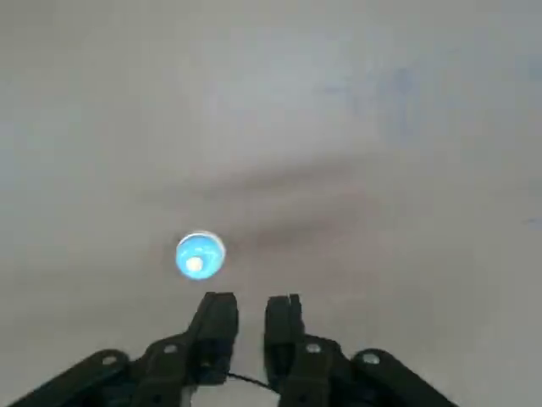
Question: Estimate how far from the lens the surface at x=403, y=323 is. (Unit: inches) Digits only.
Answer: 18.7

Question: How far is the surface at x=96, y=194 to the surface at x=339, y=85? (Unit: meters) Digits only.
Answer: 0.345

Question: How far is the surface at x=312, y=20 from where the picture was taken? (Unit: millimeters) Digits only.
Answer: 383

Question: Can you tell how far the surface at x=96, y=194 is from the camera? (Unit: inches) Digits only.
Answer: 17.1

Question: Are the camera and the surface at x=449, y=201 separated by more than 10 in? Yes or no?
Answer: yes

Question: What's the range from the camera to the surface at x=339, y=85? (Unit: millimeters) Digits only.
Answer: 399

